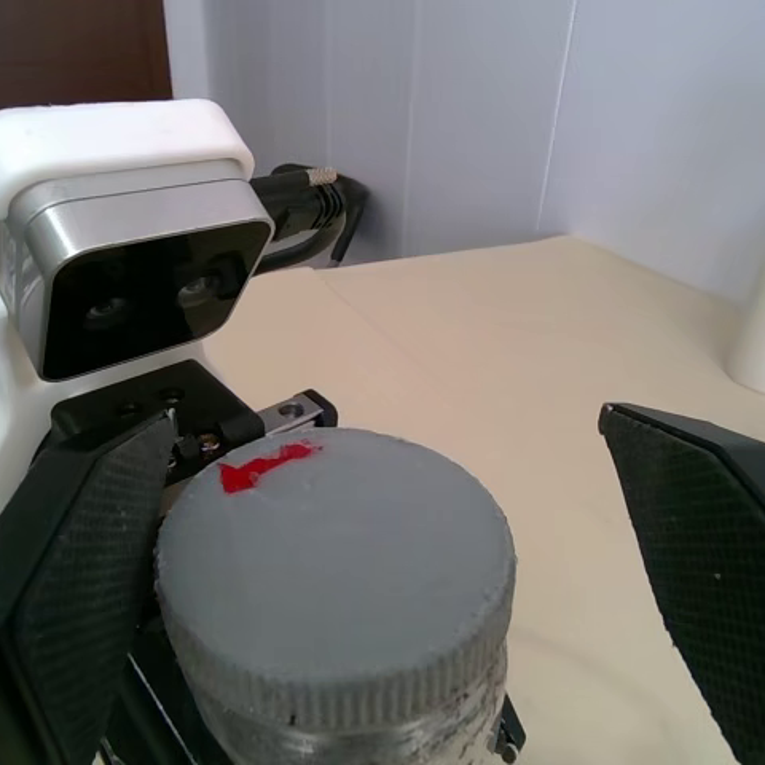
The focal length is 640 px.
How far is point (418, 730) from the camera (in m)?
0.069
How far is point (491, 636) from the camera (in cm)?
7.3
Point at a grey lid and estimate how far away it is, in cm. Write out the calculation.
Position in the image: (338, 593)
Endpoints: (158, 579), (513, 579)
Size in pixels = 513 - 158 = 355 px
Actual size: about 4.4 cm
Distance from the camera = focal length * actual size / size in pixels = 640 * 4.4 / 355 = 7.9 cm
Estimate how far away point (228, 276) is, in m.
0.121
